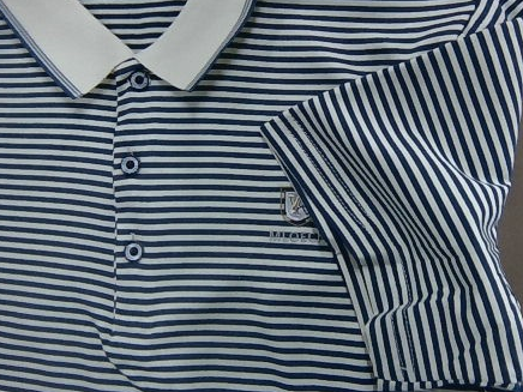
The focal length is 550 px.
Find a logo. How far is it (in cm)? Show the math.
Location: (294, 210)
Edge pixels: (281, 188), (301, 224)
Size in pixels = √((301 - 281)² + (224 - 188)²) = 41 px
True size ≈ 2.3 cm
Distance = focal length · true size / size in pixels = 550 · 2.3 / 41 = 30.9 cm
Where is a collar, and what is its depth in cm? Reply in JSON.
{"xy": [78, 50], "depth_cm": 32.8}
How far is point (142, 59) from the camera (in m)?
0.322
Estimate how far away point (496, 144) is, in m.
0.285
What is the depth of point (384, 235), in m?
0.295
